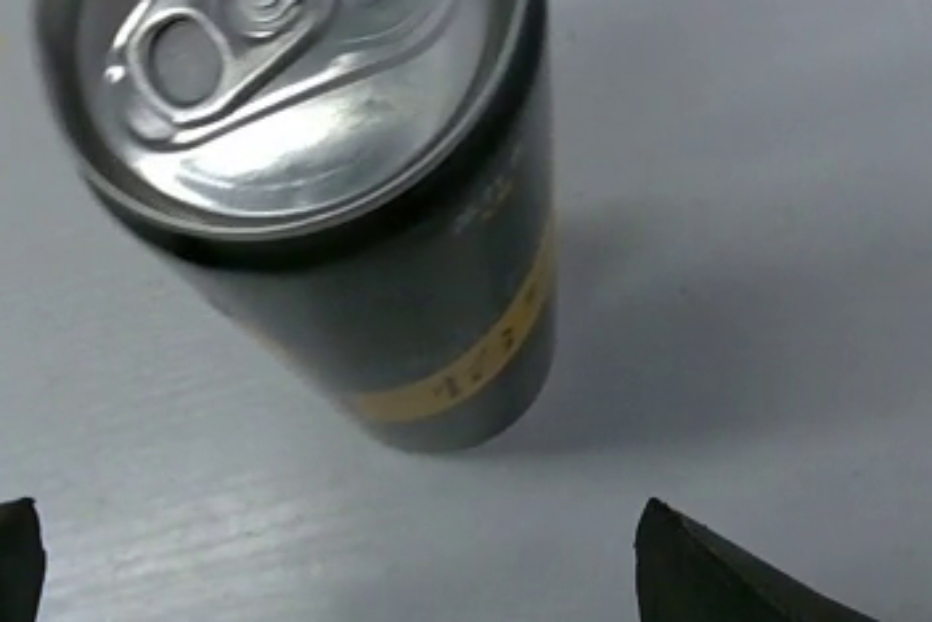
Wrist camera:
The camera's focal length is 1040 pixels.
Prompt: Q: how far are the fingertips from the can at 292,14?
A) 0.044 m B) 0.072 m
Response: B)

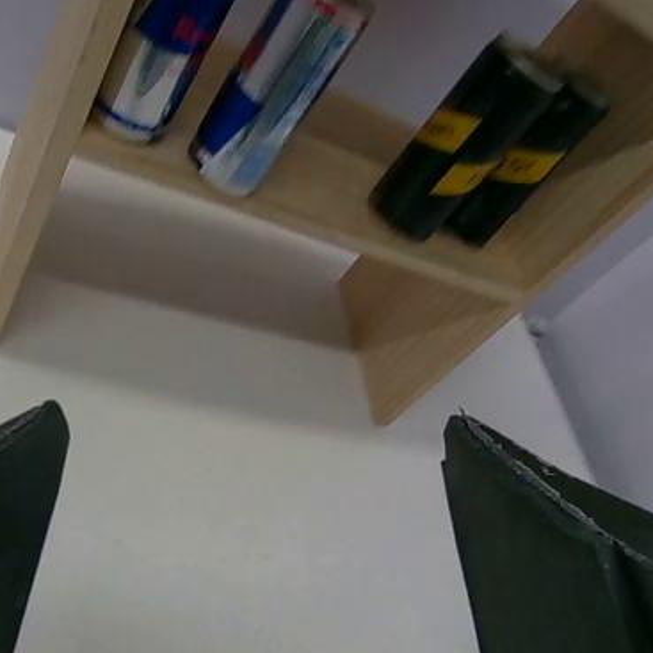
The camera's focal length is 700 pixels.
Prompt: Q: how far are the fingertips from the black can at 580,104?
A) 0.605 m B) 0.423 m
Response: B)

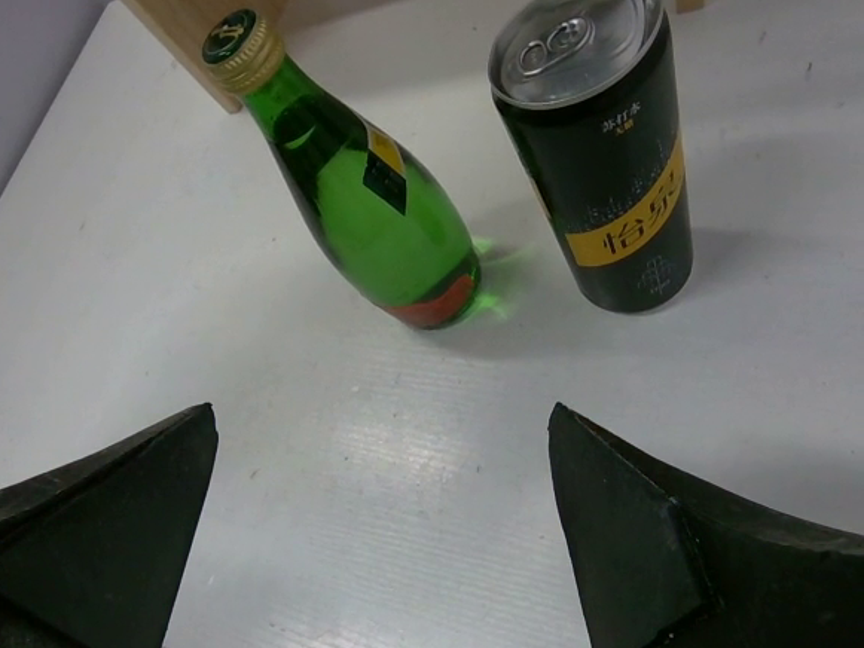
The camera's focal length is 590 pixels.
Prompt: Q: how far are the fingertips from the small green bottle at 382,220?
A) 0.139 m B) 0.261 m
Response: A)

